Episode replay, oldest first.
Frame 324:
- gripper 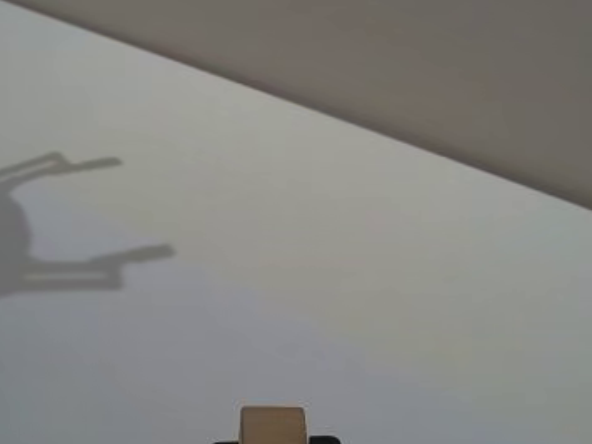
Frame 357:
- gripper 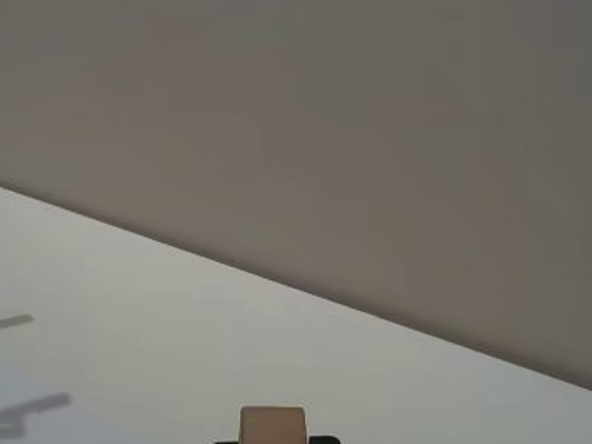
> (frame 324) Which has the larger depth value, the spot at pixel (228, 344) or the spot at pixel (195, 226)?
The spot at pixel (195, 226)
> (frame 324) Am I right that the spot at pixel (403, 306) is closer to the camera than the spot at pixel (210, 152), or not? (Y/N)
Y
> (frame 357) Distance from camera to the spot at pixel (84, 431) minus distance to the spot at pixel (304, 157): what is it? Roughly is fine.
-118 mm
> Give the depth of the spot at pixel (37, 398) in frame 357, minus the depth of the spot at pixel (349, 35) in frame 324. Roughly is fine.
-72 mm
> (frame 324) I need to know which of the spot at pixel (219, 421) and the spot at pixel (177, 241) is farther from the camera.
The spot at pixel (177, 241)
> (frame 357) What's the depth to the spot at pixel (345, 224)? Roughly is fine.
447 mm
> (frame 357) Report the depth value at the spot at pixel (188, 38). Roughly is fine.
458 mm
